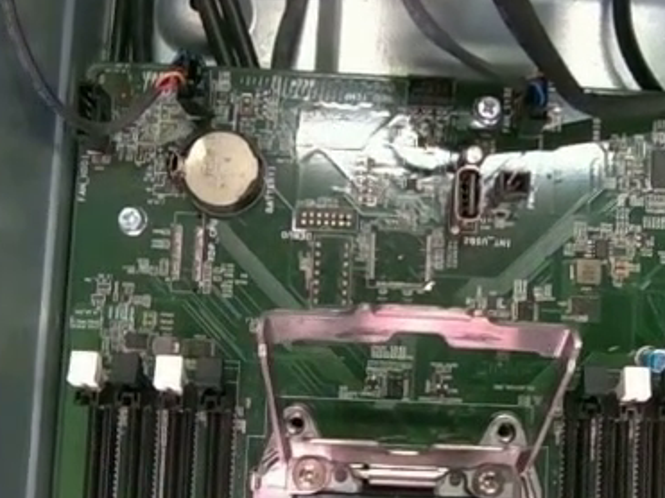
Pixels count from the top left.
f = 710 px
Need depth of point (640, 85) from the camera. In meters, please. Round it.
Looks like 0.20 m.
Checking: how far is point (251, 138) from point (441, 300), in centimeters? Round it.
Somewhere around 7 cm.
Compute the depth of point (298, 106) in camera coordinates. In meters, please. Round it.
0.20 m or so.
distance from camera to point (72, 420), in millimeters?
188 mm, roughly.
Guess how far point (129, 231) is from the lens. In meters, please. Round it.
It's about 0.20 m away.
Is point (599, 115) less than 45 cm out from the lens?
yes
